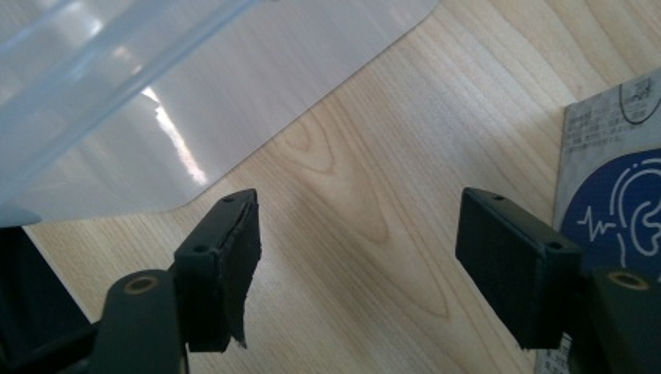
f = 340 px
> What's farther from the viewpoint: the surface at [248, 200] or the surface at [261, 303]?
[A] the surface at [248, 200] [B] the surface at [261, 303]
[B] the surface at [261, 303]
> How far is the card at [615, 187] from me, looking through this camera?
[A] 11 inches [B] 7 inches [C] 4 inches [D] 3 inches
[C] 4 inches
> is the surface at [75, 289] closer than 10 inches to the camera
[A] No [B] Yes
[B] Yes
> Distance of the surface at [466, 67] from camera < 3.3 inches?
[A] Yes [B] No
[B] No
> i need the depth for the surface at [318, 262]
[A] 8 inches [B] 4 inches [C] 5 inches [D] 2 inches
[C] 5 inches
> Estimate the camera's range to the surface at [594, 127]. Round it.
5 inches
